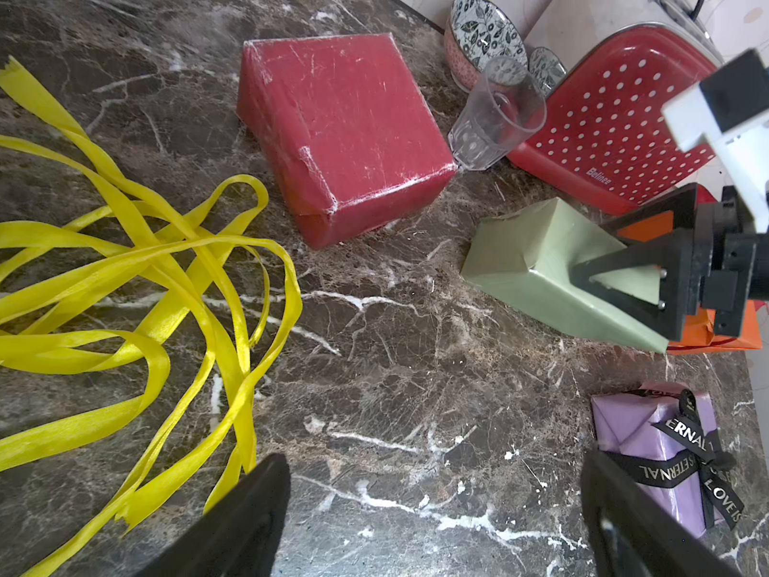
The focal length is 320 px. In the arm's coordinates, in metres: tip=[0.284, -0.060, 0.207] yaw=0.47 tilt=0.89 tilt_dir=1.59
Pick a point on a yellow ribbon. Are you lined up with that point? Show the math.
Yellow ribbon: at (141, 495)
Going straight down, the gripper lands at: (318, 423)
Gap right in the image: about -0.104 m
Gap up in the image: about -0.037 m
Image right, in the arm's axes = (cos(yaw), sin(yaw)) = (cos(0.47), sin(0.47)) = (0.892, 0.453)
Image up, in the arm's axes = (-sin(yaw), cos(yaw)) = (-0.453, 0.892)
Move = gap right * image right + gap up * image up = -0.104 * (0.892, 0.453) + (-0.037) * (-0.453, 0.892) = (-0.076, -0.080) m
New position = tip + move = (0.284, -0.060) + (-0.076, -0.080) = (0.208, -0.140) m
Distance to move = sqrt((-0.076)^2 + (-0.080)^2) = 0.110 m
Lined up (within 0.02 m)? 0.110 >= 0.02, so no
